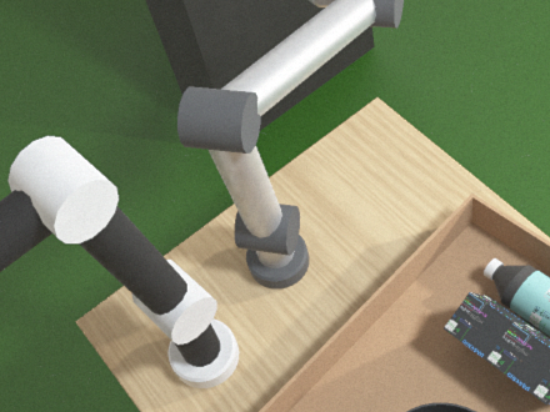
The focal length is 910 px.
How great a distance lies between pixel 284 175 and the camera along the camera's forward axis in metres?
1.586

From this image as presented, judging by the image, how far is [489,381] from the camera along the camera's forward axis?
132.9 cm

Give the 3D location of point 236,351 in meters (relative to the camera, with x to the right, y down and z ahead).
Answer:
(-0.059, 0.224, 1.398)

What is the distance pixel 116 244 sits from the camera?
1.037m

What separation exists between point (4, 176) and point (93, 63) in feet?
1.526

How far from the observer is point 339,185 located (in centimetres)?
155.6

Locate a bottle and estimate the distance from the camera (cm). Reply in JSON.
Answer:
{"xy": [540, 301], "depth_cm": 131.3}

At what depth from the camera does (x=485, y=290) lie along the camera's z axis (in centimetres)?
140.7

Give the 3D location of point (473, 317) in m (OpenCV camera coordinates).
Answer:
(0.271, 0.154, 1.271)

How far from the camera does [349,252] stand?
148.3 cm

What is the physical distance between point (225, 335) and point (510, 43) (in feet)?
5.045

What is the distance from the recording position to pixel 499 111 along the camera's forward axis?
2473 millimetres

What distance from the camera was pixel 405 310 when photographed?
1.410 m
